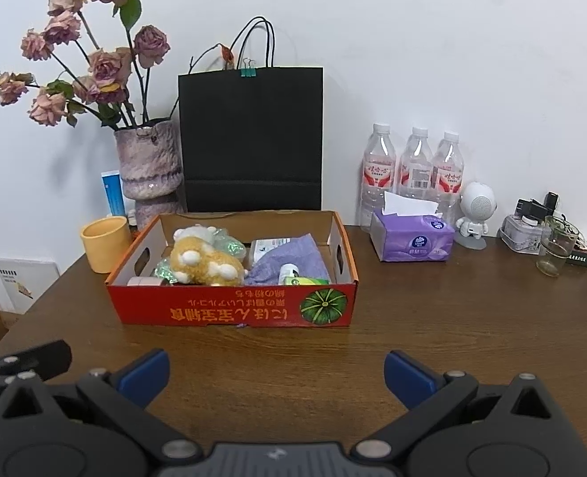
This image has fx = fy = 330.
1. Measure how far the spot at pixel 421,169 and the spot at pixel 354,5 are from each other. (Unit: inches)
Roughly 14.1in in a straight line.
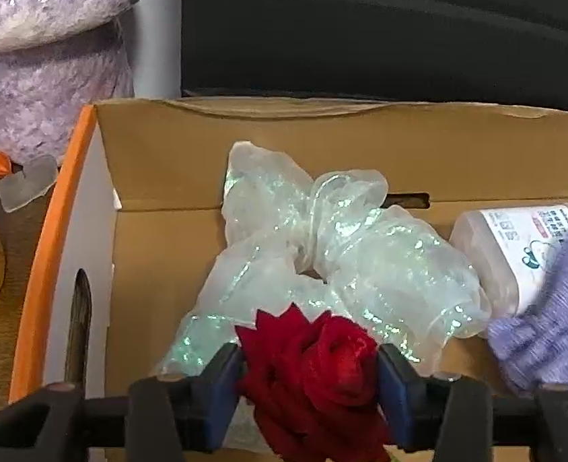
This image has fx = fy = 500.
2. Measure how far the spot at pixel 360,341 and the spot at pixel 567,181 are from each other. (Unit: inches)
Roughly 10.1in in a straight line.
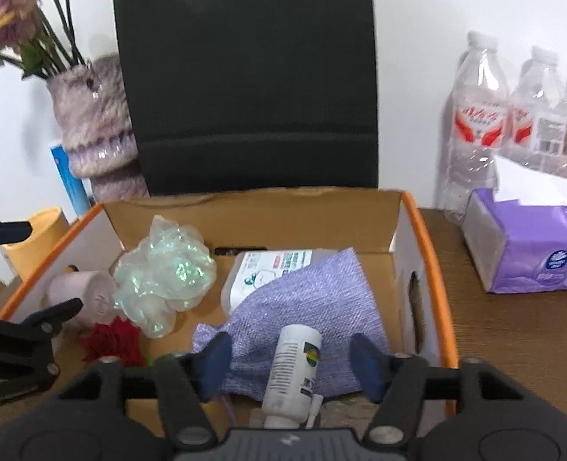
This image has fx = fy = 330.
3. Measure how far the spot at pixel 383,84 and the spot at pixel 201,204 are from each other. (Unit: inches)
Roughly 9.7in in a straight line.
